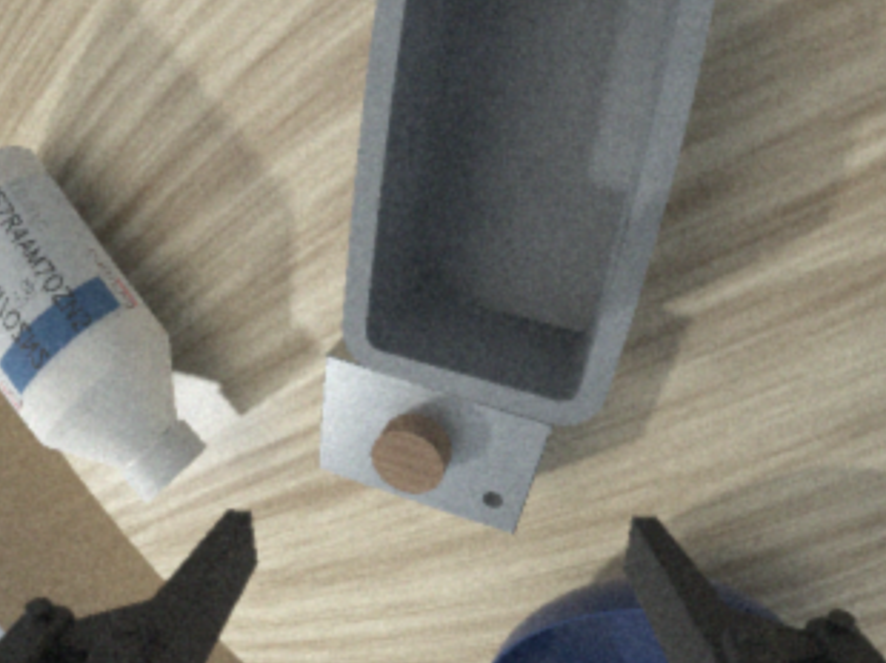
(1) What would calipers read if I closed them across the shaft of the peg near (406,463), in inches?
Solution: 0.8
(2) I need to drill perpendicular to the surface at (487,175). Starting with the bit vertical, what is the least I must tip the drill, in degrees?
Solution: 0
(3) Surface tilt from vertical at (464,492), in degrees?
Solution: 90
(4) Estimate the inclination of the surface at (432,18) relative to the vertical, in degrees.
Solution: 0
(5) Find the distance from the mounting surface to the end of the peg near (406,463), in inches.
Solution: 0.3
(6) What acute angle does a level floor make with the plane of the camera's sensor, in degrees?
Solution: 29
